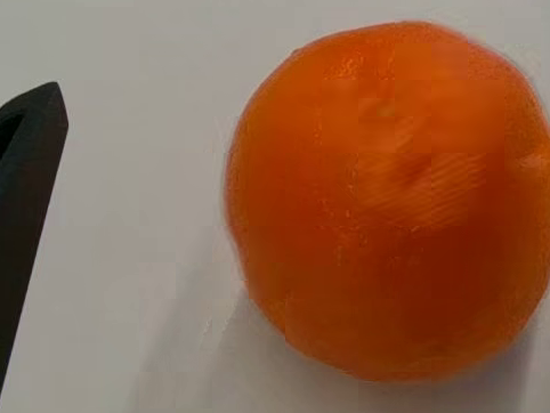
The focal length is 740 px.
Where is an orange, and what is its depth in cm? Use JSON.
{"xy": [394, 172], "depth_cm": 13.1}
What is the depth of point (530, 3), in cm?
24.6
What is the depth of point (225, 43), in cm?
24.4
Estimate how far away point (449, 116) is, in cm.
13.5
